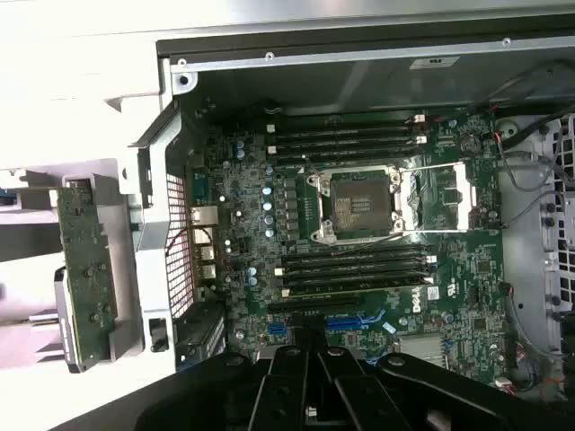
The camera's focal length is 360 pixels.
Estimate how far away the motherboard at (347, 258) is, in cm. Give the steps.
Actual span ~ 23.3 cm
Edge pixels: (342, 115), (351, 347)
Span in pixels = sqrt((351 - 342)**2 + (347 - 115)**2) = 232 px
Distance = focal length * actual span / span in pixels = 360 * 23.3 / 232 = 36.2 cm
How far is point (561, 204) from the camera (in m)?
0.348
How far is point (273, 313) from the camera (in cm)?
35.4
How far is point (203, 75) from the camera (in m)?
0.209
